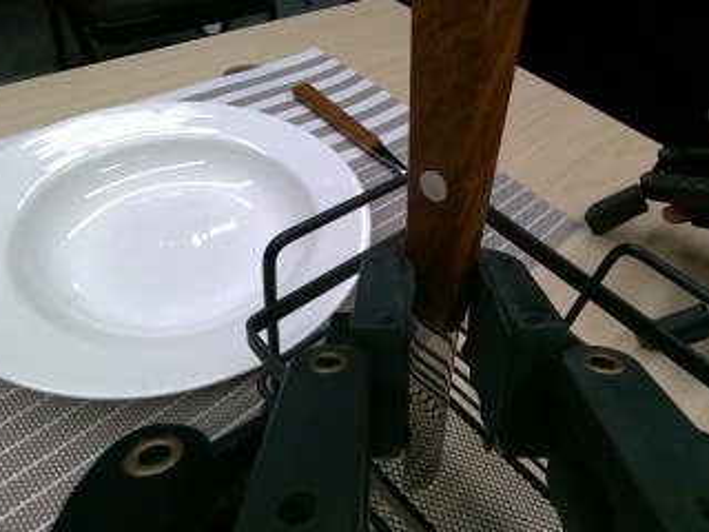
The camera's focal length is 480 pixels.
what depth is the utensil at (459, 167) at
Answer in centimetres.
7.8cm
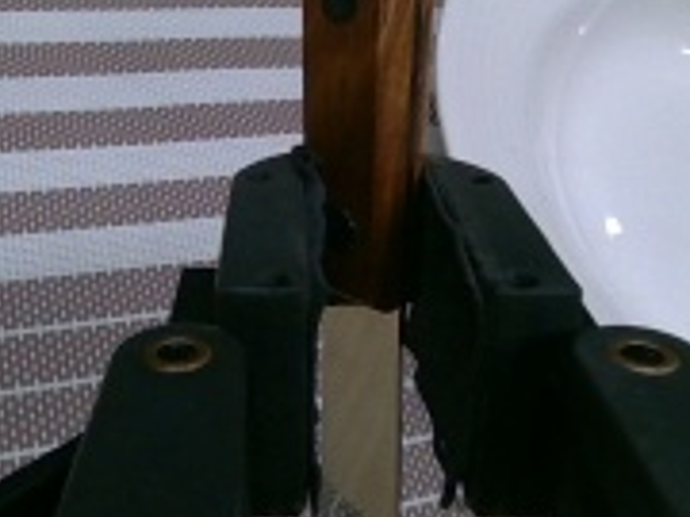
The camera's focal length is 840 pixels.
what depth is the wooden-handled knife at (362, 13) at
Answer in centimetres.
8.7cm
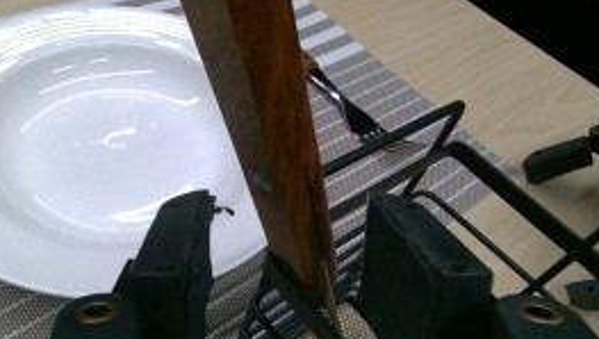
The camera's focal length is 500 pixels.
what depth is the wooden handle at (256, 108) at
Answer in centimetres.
7.6cm
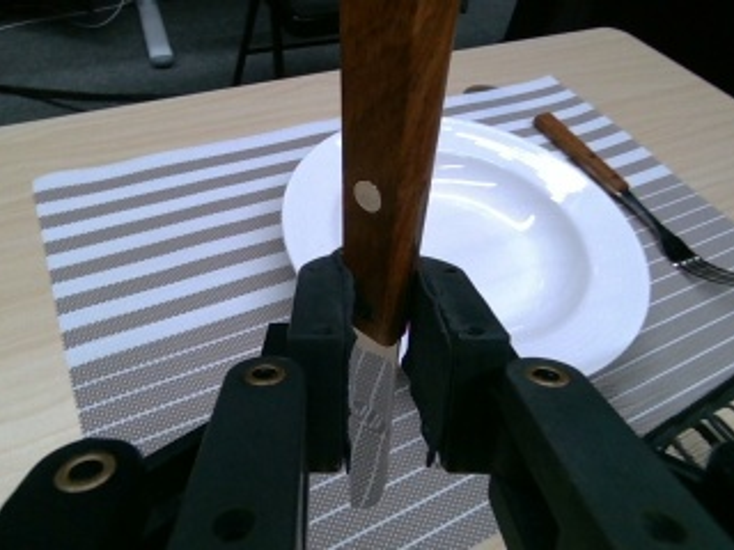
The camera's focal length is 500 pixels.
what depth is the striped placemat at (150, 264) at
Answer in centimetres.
28.5cm
